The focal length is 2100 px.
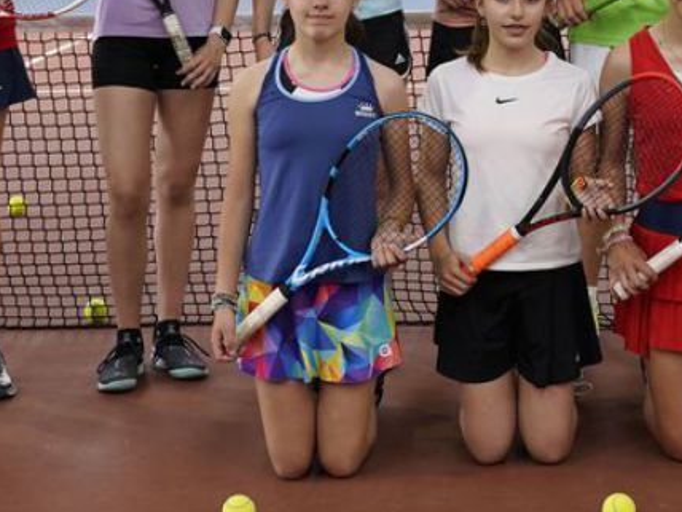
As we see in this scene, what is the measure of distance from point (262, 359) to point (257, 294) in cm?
14

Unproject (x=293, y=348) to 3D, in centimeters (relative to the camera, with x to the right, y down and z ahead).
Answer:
(-9, 19, 442)

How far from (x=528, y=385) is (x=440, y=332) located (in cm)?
22

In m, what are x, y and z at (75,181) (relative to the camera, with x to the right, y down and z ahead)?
(-1.03, -0.30, 8.62)

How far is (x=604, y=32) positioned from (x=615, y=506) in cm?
139

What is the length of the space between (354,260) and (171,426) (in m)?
0.79

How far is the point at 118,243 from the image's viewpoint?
17.0 ft

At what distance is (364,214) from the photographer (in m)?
4.39

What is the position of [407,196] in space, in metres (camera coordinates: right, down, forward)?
(0.14, -0.12, 4.38)

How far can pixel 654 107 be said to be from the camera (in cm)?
434

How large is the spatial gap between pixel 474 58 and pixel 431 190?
308mm

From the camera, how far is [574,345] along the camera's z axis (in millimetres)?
4465

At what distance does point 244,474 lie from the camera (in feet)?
14.8

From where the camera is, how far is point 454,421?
4.84 meters

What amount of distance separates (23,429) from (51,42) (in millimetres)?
9756

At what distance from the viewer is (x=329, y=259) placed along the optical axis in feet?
14.5

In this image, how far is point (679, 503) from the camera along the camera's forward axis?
4.17m

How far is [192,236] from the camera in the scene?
17.4ft
